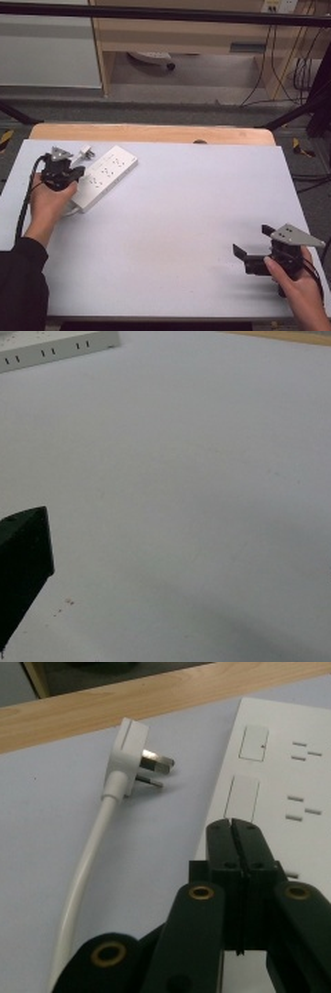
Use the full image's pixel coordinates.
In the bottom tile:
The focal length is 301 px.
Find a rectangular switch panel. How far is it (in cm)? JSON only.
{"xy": [240, 796], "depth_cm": 15.3}
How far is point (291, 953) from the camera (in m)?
0.065
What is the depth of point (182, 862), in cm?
16.0
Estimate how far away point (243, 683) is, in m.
0.301
